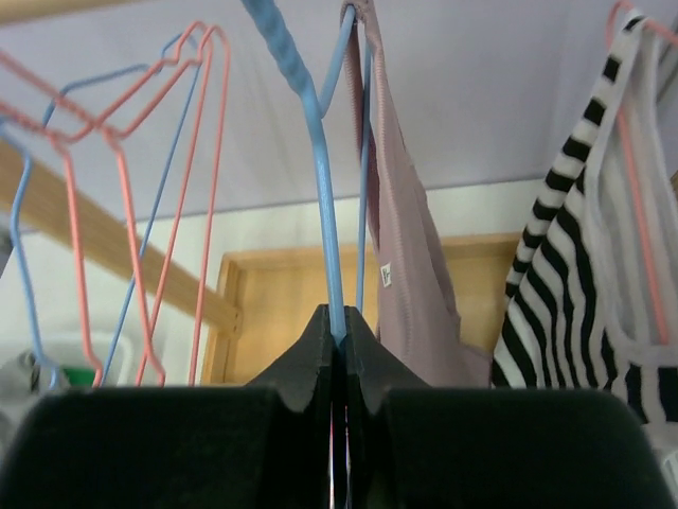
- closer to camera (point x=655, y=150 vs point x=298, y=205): point x=655, y=150
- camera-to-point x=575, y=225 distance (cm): 38.1
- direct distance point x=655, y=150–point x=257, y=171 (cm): 57.0
